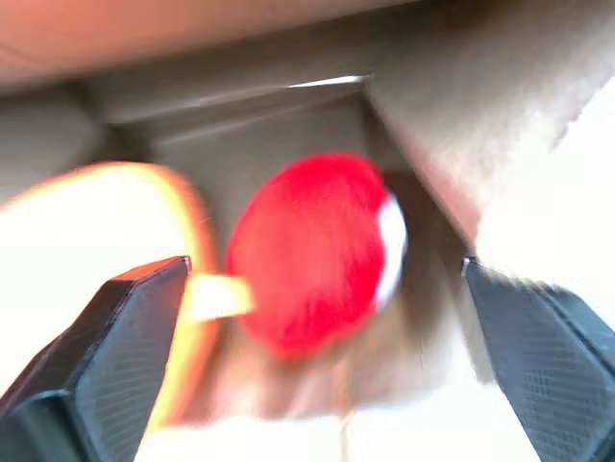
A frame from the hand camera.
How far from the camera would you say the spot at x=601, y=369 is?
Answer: Around 5.8 centimetres.
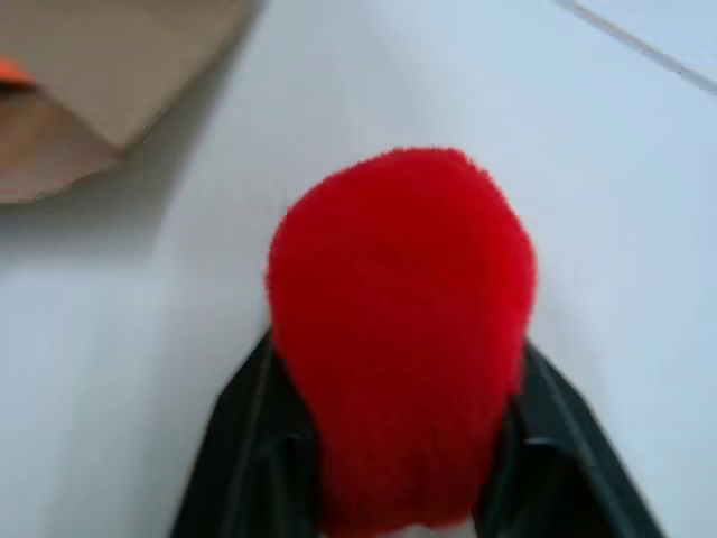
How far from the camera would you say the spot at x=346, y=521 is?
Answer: Around 6.2 centimetres.
